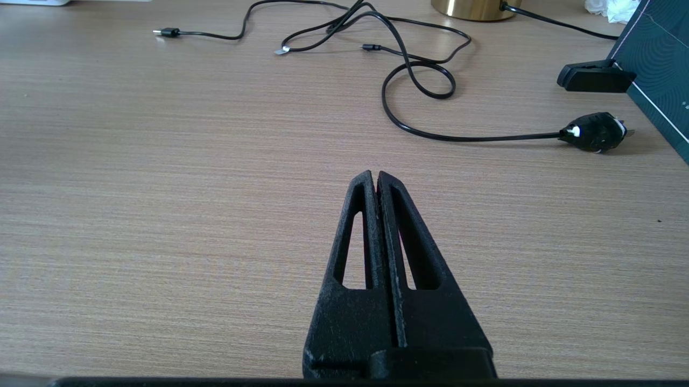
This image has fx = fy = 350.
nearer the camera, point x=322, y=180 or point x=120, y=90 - point x=322, y=180
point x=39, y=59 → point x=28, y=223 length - 0.273m
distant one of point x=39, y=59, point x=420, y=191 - point x=39, y=59
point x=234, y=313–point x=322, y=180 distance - 0.117m
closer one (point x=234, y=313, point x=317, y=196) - point x=234, y=313
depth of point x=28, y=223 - 0.253m
